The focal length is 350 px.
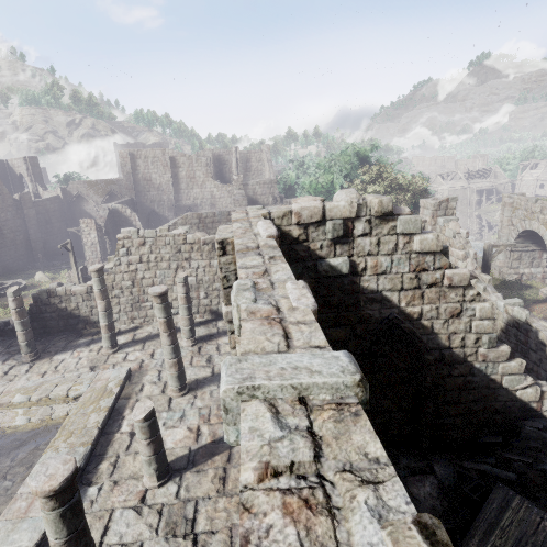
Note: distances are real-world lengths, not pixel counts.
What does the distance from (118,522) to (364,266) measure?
324 inches

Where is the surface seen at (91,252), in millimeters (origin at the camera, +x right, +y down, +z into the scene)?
(-17114, -2102, 32794)

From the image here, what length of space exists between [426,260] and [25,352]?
53.4 feet

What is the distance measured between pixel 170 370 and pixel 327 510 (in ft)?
38.8

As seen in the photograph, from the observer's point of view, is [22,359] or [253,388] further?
[22,359]

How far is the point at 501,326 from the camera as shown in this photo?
13.7 m

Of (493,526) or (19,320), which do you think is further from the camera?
(19,320)

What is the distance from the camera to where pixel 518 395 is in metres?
9.41

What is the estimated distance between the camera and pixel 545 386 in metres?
9.63

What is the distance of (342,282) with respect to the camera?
789cm

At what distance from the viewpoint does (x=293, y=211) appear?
7229 millimetres

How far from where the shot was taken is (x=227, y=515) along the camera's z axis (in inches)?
335

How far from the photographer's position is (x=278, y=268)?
162 inches

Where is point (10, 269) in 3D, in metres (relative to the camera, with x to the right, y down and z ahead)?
(-29.97, -0.55, 39.71)

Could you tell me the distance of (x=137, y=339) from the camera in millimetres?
16612

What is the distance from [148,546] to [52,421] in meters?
6.50

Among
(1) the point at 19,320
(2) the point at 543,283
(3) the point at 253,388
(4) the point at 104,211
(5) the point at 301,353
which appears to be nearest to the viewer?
(3) the point at 253,388

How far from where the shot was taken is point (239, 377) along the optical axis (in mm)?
1954

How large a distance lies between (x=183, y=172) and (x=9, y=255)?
878 inches

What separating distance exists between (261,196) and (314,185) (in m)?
11.7

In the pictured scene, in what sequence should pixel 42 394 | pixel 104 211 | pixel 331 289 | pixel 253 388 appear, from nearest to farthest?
pixel 253 388 → pixel 331 289 → pixel 42 394 → pixel 104 211

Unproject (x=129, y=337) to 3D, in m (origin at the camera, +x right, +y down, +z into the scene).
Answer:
(-6.92, 3.02, 16.89)

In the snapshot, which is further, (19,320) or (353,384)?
(19,320)
